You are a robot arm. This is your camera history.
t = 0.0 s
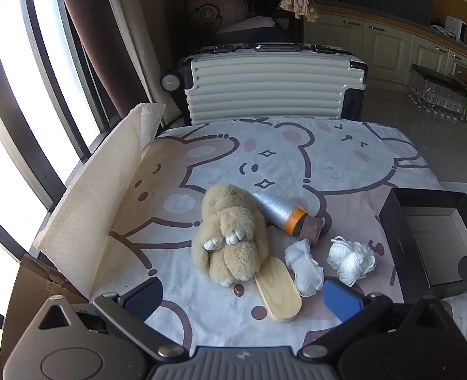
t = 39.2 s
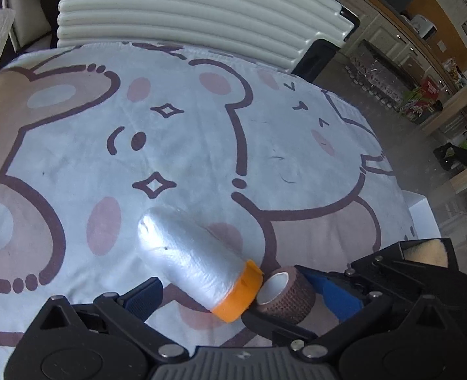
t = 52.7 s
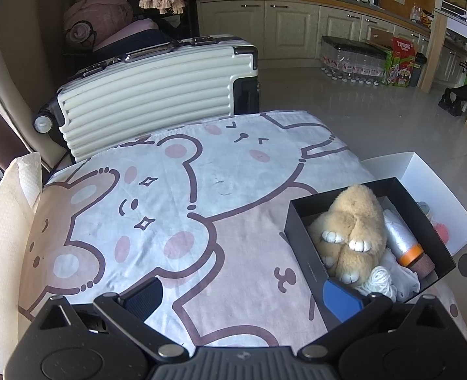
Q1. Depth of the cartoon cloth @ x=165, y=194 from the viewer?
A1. Approximately 42.2 centimetres.

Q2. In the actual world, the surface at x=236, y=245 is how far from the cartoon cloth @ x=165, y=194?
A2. Around 16.5 centimetres, point to point.

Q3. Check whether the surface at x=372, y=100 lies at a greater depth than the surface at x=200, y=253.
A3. Yes

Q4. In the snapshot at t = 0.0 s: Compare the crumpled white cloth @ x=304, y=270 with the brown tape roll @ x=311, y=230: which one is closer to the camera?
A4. The crumpled white cloth sits closer.

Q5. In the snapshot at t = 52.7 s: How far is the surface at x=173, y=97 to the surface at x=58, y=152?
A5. About 34.5 centimetres.

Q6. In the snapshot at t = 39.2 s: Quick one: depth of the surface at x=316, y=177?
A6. It's roughly 29.2 centimetres from the lens.

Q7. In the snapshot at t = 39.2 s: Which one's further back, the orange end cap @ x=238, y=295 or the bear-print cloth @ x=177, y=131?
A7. The bear-print cloth is more distant.

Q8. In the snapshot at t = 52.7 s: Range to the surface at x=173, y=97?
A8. Around 51.4 centimetres.

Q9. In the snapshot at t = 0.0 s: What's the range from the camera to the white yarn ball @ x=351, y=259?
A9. 28.7 centimetres or so.

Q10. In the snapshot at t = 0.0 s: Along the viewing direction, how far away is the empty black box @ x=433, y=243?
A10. That's 32.2 centimetres.

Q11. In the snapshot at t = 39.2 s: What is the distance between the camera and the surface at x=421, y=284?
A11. About 11.4 centimetres from the camera.

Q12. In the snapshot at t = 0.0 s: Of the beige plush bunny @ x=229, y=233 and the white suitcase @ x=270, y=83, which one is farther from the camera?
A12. I'd go with the white suitcase.

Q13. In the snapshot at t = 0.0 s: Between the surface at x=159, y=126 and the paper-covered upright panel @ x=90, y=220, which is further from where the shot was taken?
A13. The surface at x=159, y=126, by depth.

